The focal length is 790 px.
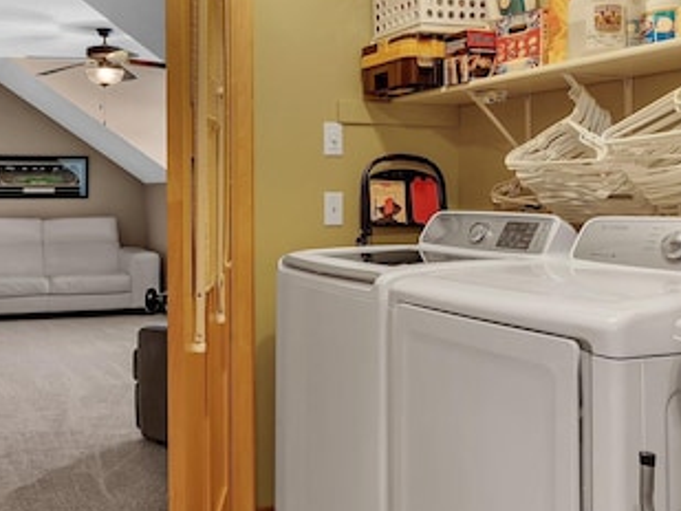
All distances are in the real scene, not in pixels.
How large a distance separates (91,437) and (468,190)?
2.02 m

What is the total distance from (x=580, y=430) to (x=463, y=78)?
129 cm

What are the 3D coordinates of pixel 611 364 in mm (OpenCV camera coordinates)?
(413, 165, 1344)

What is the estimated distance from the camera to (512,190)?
2.50m

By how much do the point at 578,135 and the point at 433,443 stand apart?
33.9 inches

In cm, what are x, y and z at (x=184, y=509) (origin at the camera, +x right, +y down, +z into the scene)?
(-33, 53, 169)

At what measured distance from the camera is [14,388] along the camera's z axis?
14.5 feet

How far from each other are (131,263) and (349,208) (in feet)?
16.7

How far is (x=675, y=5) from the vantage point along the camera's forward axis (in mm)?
1919

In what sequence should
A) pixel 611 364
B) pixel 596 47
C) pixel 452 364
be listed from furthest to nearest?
pixel 596 47 → pixel 452 364 → pixel 611 364

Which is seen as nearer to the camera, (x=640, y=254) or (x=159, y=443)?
(x=640, y=254)

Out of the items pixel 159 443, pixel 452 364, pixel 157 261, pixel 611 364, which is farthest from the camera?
pixel 157 261

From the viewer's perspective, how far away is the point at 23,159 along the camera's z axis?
7681mm

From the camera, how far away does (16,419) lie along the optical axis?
3795 millimetres

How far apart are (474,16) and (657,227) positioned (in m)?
1.00

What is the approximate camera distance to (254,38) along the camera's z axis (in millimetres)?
2457

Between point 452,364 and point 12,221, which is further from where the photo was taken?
point 12,221

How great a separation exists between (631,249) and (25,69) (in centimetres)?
603

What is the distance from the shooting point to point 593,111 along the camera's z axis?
219cm

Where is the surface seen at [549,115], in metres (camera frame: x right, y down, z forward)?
(0.63, -0.43, 2.53)

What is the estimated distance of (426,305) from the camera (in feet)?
5.61

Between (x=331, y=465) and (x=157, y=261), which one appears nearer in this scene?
(x=331, y=465)

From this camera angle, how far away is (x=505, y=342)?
1.50 meters
